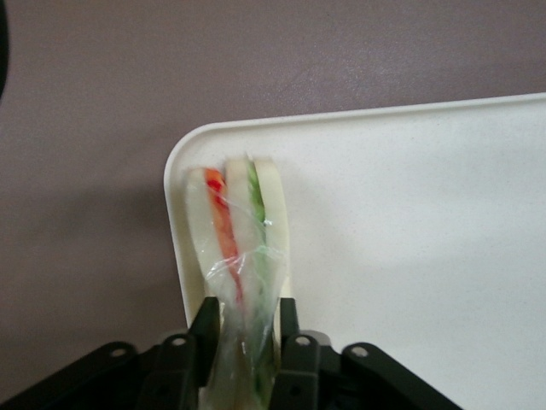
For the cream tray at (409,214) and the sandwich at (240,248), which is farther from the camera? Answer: cream tray
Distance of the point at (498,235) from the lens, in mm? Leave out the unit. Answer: 213
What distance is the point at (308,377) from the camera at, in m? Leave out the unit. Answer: 0.090
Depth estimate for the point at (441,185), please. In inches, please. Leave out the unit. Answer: 8.0
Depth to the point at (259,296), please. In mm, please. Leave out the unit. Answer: 144
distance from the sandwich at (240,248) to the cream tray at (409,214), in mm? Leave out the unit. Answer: 115
